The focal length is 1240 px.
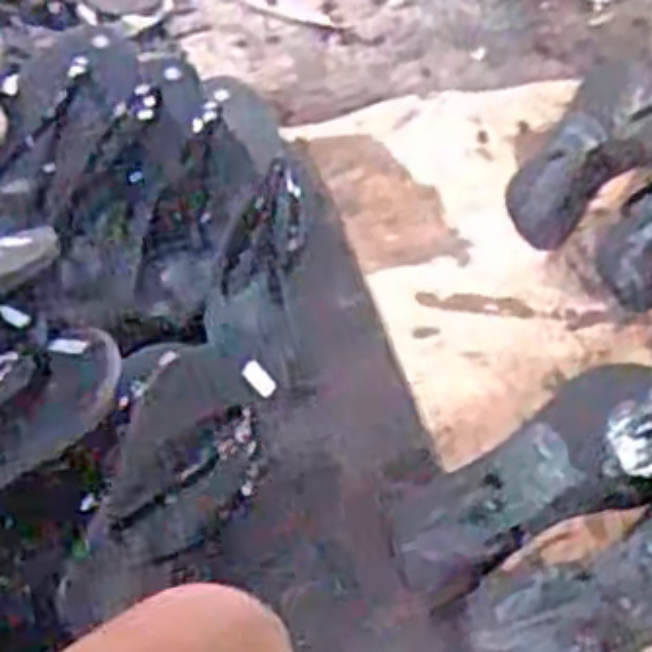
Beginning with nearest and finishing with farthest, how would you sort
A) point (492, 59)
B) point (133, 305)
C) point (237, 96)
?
point (133, 305), point (237, 96), point (492, 59)

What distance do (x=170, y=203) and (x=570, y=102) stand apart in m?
0.379

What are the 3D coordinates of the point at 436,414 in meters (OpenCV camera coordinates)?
(0.079, 0.064, 0.884)

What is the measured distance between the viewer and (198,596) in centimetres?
62.1

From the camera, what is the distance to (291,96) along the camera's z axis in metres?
1.213

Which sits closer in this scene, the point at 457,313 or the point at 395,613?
the point at 395,613

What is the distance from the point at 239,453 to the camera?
2.572 feet

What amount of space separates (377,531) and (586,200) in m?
0.396

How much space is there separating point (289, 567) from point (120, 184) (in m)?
0.340

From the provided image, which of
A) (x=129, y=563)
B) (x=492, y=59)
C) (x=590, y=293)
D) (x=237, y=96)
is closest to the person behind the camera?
(x=129, y=563)

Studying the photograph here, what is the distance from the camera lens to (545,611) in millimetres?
707

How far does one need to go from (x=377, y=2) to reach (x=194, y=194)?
43.9cm

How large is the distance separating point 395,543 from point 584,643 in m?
0.125

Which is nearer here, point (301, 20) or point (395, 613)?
point (395, 613)

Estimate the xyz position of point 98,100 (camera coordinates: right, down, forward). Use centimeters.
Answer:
(-17.2, -17.1, 95.4)

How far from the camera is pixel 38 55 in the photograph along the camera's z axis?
0.967m

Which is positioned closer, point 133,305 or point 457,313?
point 133,305

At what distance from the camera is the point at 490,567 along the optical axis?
0.739 m

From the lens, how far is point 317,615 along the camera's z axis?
2.352ft

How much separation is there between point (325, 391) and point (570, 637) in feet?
0.750

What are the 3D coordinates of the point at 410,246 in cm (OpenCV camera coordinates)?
(7.0, -6.5, 101.9)

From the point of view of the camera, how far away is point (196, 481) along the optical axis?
0.760m

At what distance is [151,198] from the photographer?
3.073 ft
